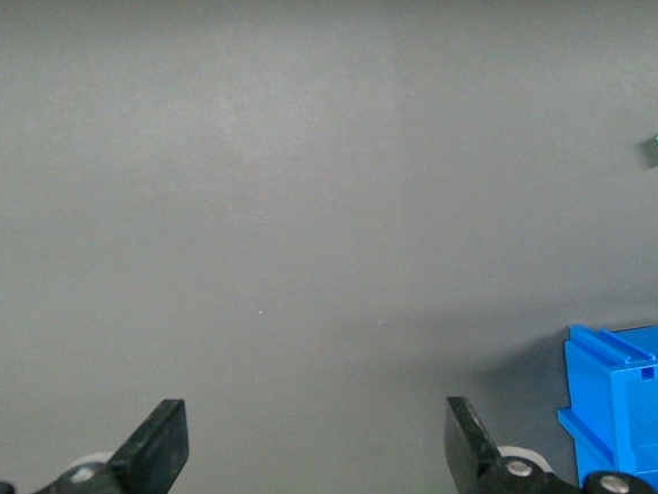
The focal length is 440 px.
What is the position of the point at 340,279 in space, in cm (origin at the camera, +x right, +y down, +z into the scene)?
(1.6, 4.3, 58.1)

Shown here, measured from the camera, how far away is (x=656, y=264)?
549 mm

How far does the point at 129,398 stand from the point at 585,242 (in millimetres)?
649

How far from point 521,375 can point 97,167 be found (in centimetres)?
62.2

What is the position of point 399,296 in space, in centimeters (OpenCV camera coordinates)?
(9.3, 6.5, 57.8)

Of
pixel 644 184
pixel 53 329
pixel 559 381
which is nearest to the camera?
pixel 644 184

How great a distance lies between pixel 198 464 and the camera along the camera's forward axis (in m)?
0.63

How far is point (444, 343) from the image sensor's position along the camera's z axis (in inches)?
22.89

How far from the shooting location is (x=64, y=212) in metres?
0.59

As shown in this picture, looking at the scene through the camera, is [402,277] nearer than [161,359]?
Yes

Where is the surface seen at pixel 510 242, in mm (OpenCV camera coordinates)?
(233, -5, 559)

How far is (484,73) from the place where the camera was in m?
0.54

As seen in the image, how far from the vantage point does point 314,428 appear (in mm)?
609

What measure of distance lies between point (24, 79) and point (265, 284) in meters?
0.40

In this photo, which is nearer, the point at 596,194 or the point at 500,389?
the point at 596,194

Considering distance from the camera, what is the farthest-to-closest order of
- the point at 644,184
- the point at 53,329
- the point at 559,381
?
1. the point at 53,329
2. the point at 559,381
3. the point at 644,184

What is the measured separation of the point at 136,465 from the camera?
0.12 metres

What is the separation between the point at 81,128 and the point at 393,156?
400 mm

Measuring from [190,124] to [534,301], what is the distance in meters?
0.50

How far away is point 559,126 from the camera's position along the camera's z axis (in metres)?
0.54

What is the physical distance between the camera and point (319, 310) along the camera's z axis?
588 millimetres

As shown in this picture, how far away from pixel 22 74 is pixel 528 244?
2.220ft

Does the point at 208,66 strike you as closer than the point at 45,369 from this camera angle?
Yes
